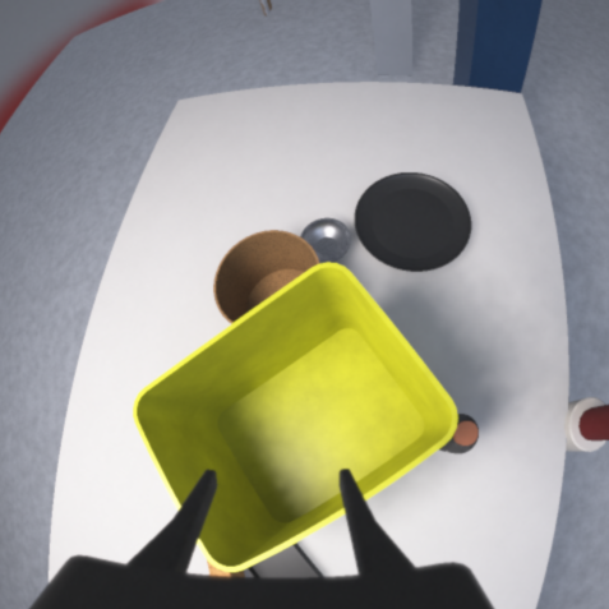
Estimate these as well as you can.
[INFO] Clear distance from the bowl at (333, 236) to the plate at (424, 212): 13mm
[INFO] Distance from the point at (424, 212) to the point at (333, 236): 177mm
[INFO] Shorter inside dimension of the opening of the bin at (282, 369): 216mm
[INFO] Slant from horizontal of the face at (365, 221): 20 deg
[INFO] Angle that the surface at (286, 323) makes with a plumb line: 0 deg
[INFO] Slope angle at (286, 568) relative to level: 0 deg
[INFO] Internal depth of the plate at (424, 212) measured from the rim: 13mm
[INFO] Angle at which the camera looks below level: 67 deg
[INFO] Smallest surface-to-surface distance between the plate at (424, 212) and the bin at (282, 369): 118mm
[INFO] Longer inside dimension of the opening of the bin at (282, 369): 284mm
